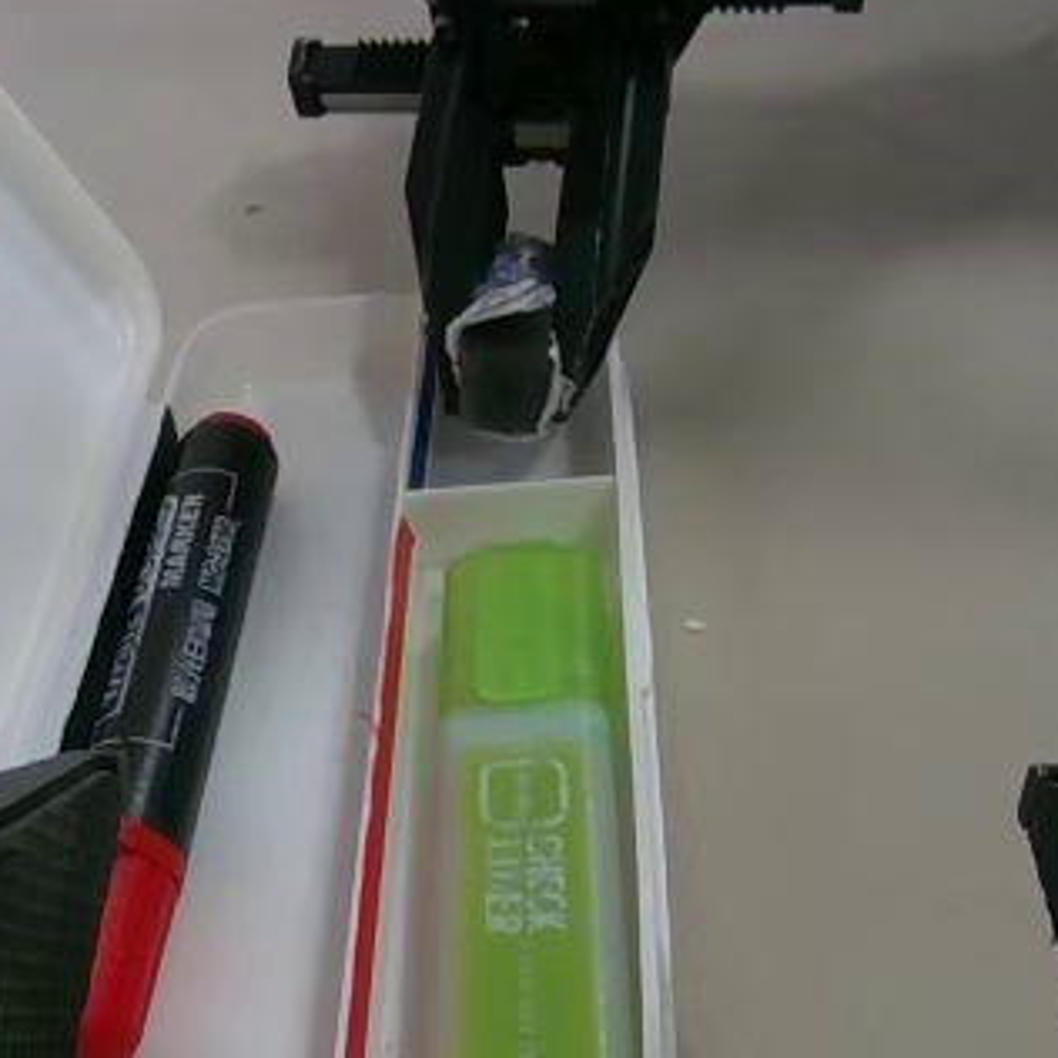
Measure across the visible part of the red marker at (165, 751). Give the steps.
Actual span ≈ 1.7 cm
Edges: (100, 736), (210, 762)
Span in the image = √((210 − 100)² + (762 − 736)²) = 113 px
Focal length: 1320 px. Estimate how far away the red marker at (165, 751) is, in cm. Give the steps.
Distance = focal length × actual span ÷ span in the image = 1320 × 1.7 ÷ 113 = 19.9 cm
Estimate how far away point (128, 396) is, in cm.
22.9
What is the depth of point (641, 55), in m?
0.238
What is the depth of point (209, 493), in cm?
22.3
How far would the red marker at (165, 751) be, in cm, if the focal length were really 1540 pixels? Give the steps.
Distance = focal length × actual span ÷ span in the image = 1540 × 1.7 ÷ 113 = 23.2 cm
